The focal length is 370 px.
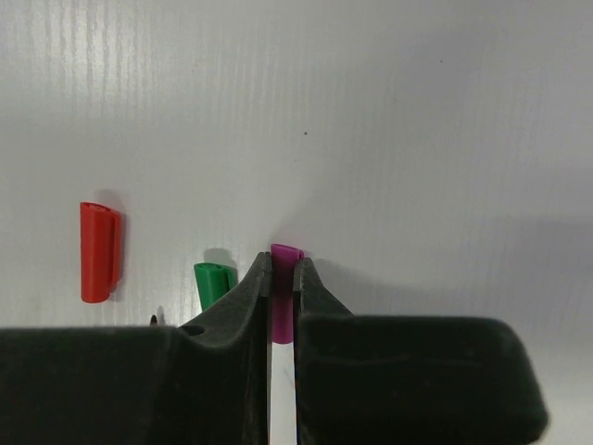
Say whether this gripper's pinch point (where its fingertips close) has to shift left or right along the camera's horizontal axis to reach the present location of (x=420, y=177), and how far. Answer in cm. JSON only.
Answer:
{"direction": "right", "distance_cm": 5.0}

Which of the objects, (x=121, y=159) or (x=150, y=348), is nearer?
(x=150, y=348)

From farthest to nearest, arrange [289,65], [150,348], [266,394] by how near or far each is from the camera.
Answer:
[289,65] → [266,394] → [150,348]

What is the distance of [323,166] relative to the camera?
14.8 centimetres

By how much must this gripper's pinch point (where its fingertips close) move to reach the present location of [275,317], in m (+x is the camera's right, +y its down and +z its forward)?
(-0.008, 0.024, 0.002)

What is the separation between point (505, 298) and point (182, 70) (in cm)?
16.4

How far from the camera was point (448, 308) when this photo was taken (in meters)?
0.157

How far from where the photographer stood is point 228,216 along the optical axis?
6.01 inches

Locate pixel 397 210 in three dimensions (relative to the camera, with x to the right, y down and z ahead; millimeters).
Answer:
(39, -4, 151)

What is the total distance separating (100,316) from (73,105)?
0.091 m

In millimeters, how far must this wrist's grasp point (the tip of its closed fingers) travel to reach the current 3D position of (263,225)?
20

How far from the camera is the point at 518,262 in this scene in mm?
153

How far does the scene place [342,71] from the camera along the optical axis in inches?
5.57

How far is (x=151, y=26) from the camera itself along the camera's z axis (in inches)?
5.52

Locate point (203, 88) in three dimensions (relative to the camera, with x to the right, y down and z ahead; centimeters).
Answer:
(-4.0, -5.2, 14.4)

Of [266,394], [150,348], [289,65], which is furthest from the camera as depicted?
[289,65]

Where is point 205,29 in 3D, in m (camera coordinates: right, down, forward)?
(-0.038, -0.074, 0.140)

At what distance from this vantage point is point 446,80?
0.141m

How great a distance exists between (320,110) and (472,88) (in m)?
0.060

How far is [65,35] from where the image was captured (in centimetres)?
14.2

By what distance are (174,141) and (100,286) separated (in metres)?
0.069

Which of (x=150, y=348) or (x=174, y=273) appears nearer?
(x=150, y=348)

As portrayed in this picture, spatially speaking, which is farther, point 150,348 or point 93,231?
point 93,231

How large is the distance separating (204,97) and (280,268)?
0.245 ft

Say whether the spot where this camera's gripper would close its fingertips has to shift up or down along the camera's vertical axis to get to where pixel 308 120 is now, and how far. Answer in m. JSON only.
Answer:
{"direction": "up", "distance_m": 0.056}

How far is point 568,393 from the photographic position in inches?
6.40
